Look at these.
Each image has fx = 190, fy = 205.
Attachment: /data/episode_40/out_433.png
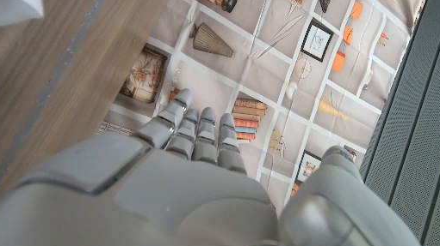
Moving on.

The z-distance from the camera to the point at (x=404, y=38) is 71 centimeters.
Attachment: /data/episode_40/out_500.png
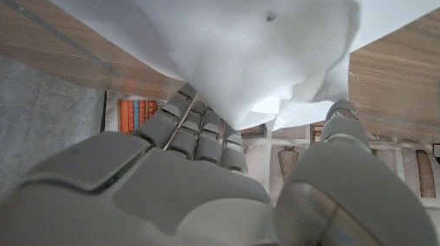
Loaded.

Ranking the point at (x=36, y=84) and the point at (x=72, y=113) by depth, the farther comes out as the point at (x=72, y=113).
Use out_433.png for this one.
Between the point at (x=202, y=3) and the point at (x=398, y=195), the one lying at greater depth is the point at (x=398, y=195).
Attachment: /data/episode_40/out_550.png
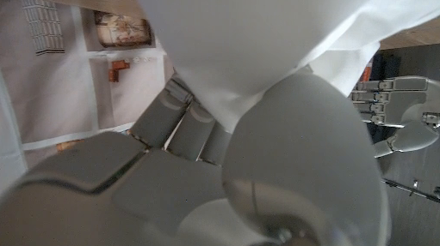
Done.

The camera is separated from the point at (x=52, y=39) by 50 centimeters.
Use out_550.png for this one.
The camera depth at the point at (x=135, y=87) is 58 centimeters.
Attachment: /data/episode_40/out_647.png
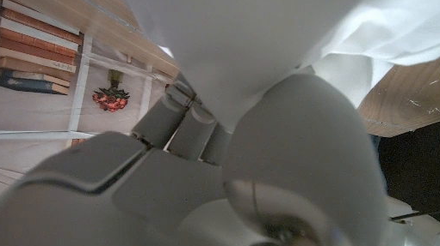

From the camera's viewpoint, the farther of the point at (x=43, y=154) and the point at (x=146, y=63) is the point at (x=146, y=63).
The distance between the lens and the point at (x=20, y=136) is 45 centimeters.
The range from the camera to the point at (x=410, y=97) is 23 centimeters.
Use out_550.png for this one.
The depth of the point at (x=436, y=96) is 30 centimeters.
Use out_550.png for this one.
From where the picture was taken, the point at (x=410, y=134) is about 31 centimeters away.
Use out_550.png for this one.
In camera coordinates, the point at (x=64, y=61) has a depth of 51 centimeters.
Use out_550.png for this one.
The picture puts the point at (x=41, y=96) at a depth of 52 centimeters.
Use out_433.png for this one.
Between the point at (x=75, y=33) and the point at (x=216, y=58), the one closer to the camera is the point at (x=75, y=33).
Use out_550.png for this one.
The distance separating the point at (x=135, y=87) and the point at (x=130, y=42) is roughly 12 centimeters.
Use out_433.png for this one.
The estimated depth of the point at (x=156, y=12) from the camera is 49 centimeters.
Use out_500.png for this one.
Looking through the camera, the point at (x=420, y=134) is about 54 centimeters away.
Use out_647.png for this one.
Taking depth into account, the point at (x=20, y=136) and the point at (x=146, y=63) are 34 centimeters apart.
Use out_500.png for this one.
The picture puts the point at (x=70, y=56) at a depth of 34 centimeters.
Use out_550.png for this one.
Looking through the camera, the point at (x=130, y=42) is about 55 centimeters away.
